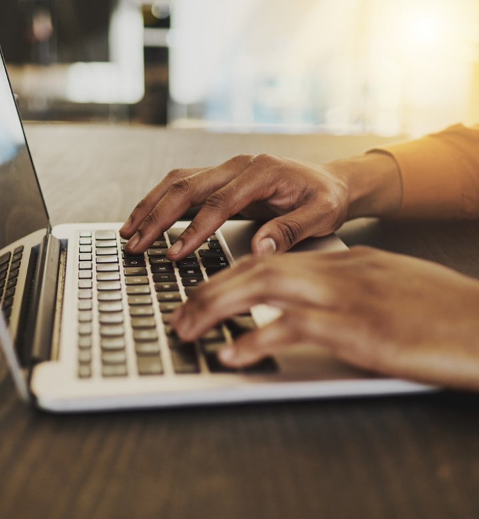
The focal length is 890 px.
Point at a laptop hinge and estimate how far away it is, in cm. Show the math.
Pixel: (40, 305)
Edge pixels: (31, 364), (51, 234)
Apparent size = sqrt((51 - 31)^2 + (364 - 234)^2) = 132 px
True size ≈ 9.7 cm
Distance from the camera = focal length * true size / apparent size = 890 * 9.7 / 132 = 65.4 cm
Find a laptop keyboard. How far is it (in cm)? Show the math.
Pixel: (144, 308)
Edge pixels: (80, 278), (275, 370)
Apparent size = sqrt((275 - 80)^2 + (370 - 278)^2) = 216 px
True size ≈ 16.2 cm
Distance from the camera = focal length * true size / apparent size = 890 * 16.2 / 216 = 66.8 cm
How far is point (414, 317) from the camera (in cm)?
57.8
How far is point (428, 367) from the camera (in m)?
0.564
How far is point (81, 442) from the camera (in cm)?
54.9
